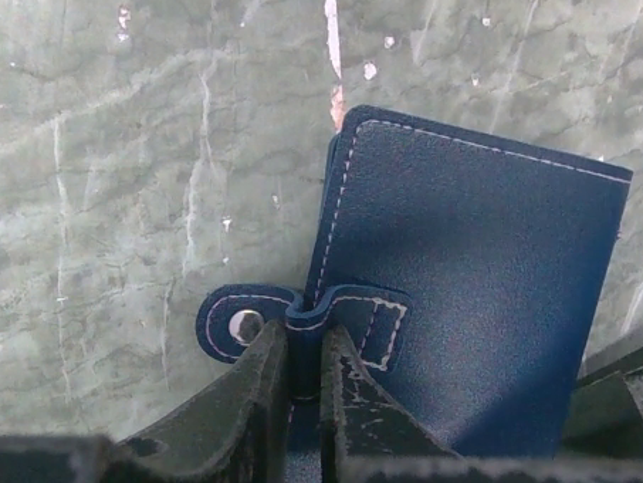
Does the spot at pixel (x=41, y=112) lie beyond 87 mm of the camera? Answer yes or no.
yes
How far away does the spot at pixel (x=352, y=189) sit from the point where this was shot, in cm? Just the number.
14.6
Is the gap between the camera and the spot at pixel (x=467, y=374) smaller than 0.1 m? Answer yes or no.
no
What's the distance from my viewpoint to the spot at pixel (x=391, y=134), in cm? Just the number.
14.5
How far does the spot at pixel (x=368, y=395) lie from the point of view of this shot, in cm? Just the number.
9.7
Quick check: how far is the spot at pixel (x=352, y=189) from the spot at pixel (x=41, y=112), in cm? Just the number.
7.0
